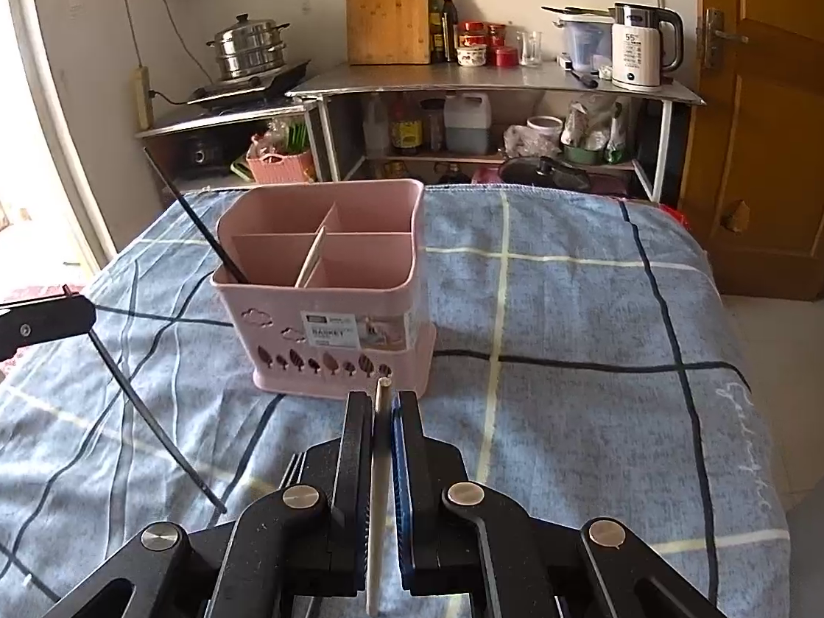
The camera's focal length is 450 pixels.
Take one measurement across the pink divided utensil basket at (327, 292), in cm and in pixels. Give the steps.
True size ≈ 17.3 cm
Edges: (319, 183), (328, 397)
Size in the image = √((328 - 319)² + (397 - 183)²) = 214 px
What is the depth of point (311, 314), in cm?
31.0
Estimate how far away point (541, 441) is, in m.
0.291
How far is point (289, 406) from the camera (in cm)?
35.5
